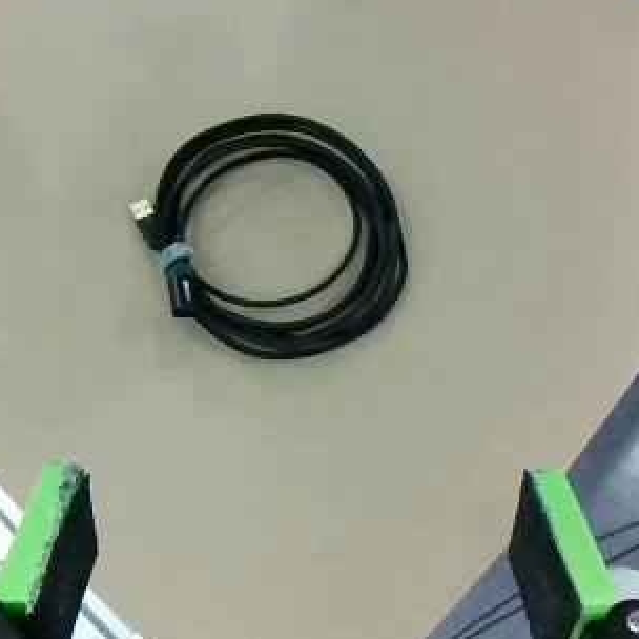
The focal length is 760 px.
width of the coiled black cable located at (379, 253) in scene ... 150 millimetres
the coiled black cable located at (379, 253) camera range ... 458 millimetres
